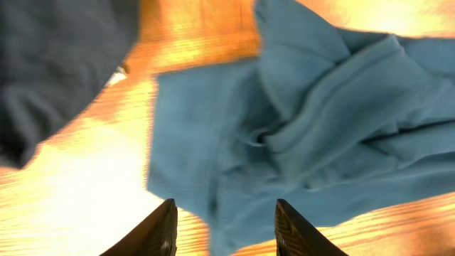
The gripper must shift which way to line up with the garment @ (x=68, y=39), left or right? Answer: My answer: left.
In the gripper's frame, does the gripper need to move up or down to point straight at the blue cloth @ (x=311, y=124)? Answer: It's down.
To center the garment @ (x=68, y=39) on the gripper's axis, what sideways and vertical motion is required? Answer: You'd move 9.6 centimetres to the left and 6.0 centimetres up.
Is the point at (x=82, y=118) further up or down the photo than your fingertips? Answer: The point at (x=82, y=118) is further up in the photo.
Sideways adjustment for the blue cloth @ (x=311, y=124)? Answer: Should be 9.5 centimetres to the right.
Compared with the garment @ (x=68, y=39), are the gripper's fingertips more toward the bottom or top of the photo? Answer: The gripper's fingertips are closer to the bottom edge than the garment @ (x=68, y=39).
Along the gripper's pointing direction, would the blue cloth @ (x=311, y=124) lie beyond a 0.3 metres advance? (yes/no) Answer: No
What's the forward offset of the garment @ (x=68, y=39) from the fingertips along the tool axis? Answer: It's 7.7 centimetres.
